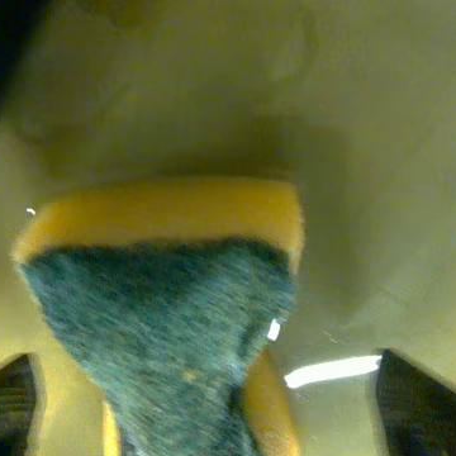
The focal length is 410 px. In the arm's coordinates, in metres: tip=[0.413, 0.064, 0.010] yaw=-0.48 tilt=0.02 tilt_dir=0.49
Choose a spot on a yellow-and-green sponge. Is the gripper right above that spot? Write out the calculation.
Yellow-and-green sponge: pixel (164, 291)
Spot straight below the gripper: (204, 331)
Gap right in the image ≈ -0.007 m
Gap up in the image ≈ 0.027 m
Image right, in the arm's axes = (cos(yaw), sin(yaw)) = (cos(-0.48), sin(-0.48)) = (0.887, -0.462)
Image up, in the arm's axes = (-sin(yaw), cos(yaw)) = (0.462, 0.887)
Move = gap right × image right + gap up × image up = -0.007 × (0.887, -0.462) + 0.027 × (0.462, 0.887) = (0.006, 0.027) m
New position = tip + move = (0.413, 0.064) + (0.006, 0.027) = (0.419, 0.091) m
Length of the move = √(0.006² + 0.027²) = 0.028 m
Lined up (within 0.02 m)? 0.028 ≥ 0.02, so no
